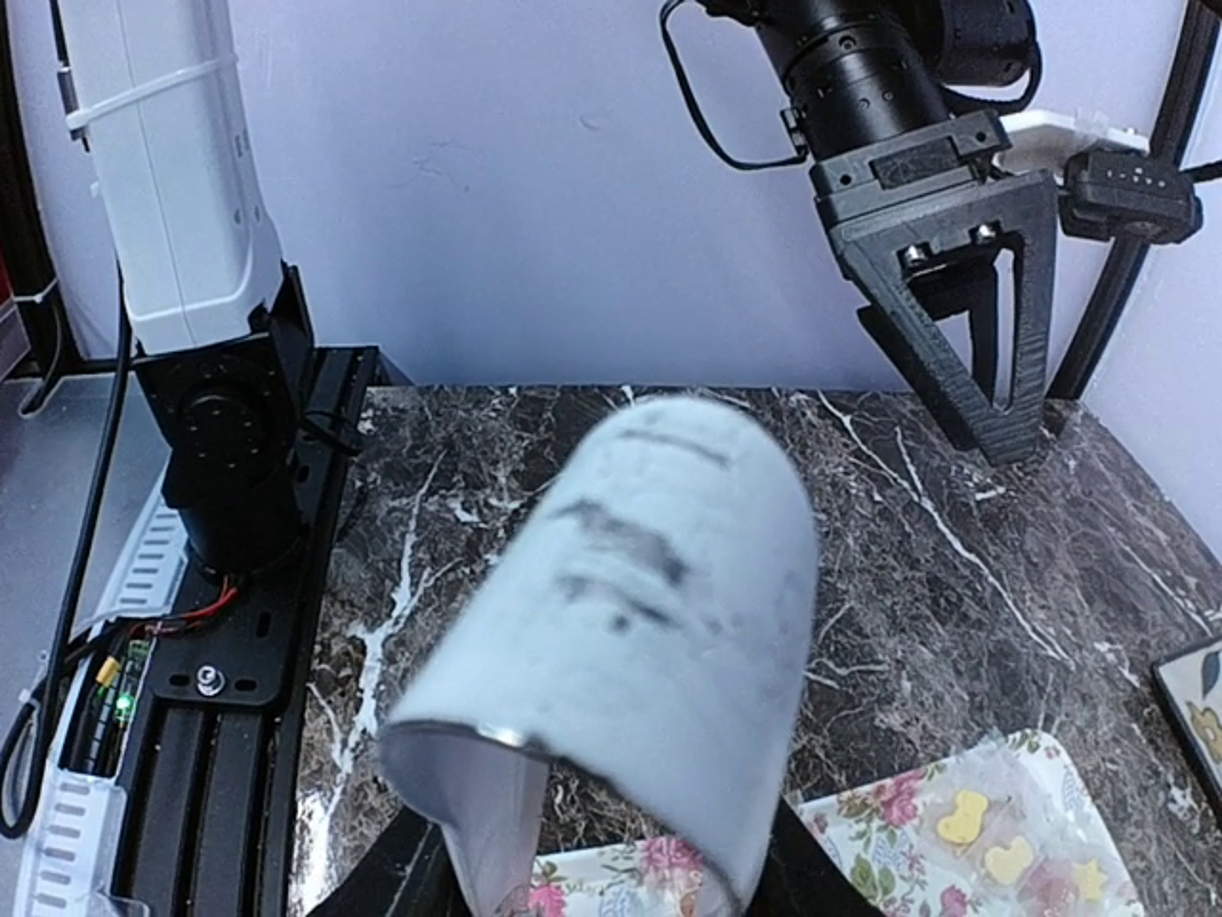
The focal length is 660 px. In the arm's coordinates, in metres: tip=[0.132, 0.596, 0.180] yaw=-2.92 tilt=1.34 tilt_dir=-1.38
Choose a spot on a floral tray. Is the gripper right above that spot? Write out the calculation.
Floral tray: at (995, 830)
Going straight down, the gripper lands: below the picture
Error right in the picture ≈ 0.201 m
Error up in the picture ≈ 0.032 m
Picture right, in the arm's axes = (cos(yaw), sin(yaw)) = (cos(-2.92), sin(-2.92)) = (-0.976, -0.220)
Picture up, in the arm's axes = (-sin(yaw), cos(yaw)) = (0.220, -0.976)
Move = error right × picture right + error up × picture up = 0.201 × (-0.976, -0.220) + 0.032 × (0.220, -0.976) = (-0.189, -0.075) m
New position = tip + move = (0.132, 0.596) + (-0.189, -0.075) = (-0.057, 0.521) m
Length of the move = √((-0.189)² + (-0.075)²) = 0.203 m
Lined up (within 0.02 m)? 0.203 ≥ 0.02, so no
